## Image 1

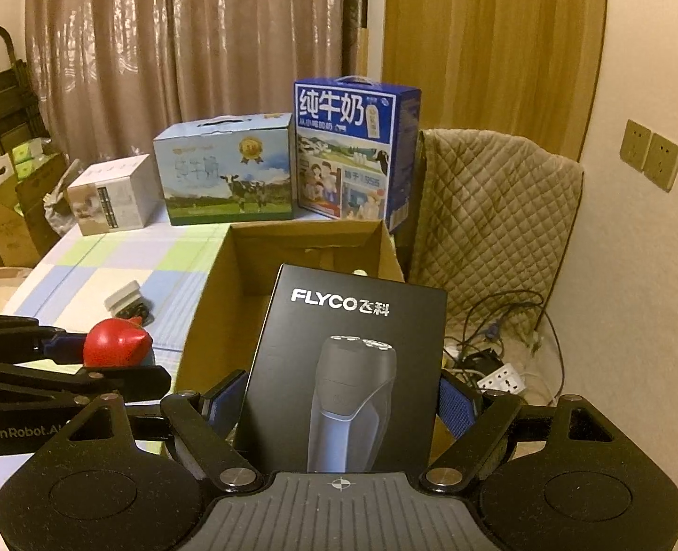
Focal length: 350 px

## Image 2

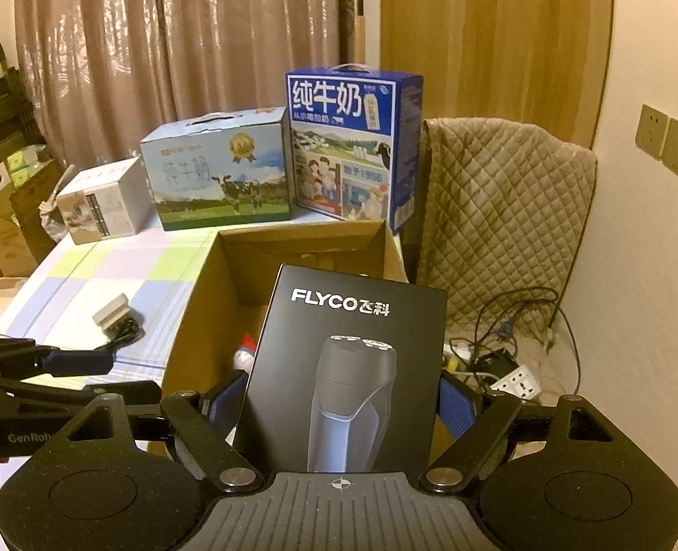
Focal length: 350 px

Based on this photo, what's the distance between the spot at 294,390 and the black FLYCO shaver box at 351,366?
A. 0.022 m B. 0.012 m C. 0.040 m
A
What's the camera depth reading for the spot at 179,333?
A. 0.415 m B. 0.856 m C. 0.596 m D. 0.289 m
D
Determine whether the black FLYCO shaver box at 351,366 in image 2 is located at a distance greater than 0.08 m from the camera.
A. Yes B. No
A
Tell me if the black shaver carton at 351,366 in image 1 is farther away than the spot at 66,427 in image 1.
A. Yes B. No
A
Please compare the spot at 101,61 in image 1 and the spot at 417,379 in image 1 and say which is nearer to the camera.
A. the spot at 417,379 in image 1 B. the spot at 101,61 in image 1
A
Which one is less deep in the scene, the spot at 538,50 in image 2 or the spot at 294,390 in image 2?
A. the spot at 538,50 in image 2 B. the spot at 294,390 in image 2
B
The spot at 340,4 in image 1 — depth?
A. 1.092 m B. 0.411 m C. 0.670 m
A
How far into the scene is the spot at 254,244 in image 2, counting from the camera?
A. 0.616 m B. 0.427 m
B
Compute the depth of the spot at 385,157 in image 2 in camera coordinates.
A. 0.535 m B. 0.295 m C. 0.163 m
A
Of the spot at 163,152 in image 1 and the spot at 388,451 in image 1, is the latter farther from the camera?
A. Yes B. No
B
